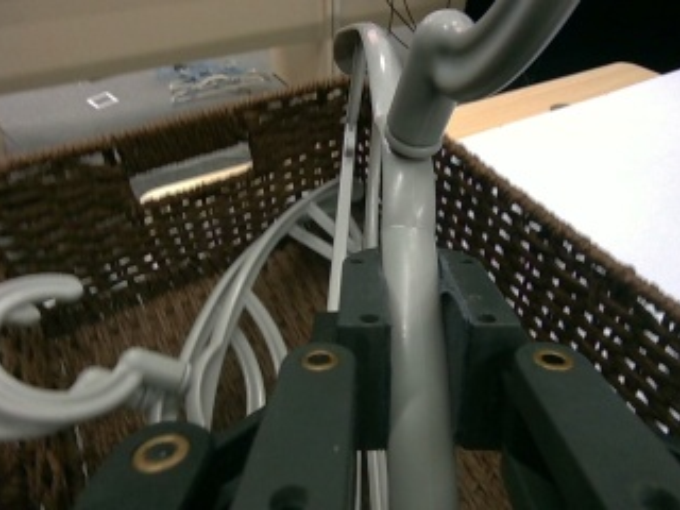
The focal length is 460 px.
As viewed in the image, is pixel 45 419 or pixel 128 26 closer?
pixel 45 419

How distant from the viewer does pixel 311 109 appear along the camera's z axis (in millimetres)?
330

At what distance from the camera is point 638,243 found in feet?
1.258

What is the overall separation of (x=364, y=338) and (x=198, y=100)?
212.8 cm

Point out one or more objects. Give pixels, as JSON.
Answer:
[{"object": "smooth grey plastic hanger", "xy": [413, 277]}]

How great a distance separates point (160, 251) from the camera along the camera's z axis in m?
0.332

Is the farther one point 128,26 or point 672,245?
point 128,26

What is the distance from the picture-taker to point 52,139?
178.0cm

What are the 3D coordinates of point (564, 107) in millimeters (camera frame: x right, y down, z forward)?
(307, -202, 610)

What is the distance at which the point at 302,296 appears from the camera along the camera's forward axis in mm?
333

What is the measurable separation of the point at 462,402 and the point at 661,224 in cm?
42.8

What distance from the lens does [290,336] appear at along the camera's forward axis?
1.008ft

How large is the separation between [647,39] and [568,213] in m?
1.066

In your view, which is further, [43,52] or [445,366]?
[43,52]

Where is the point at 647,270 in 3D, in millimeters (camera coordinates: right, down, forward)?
(251, 13, 359)

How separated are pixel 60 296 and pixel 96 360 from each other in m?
0.117

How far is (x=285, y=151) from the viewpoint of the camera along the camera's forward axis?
1.112 ft

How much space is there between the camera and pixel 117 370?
0.602ft
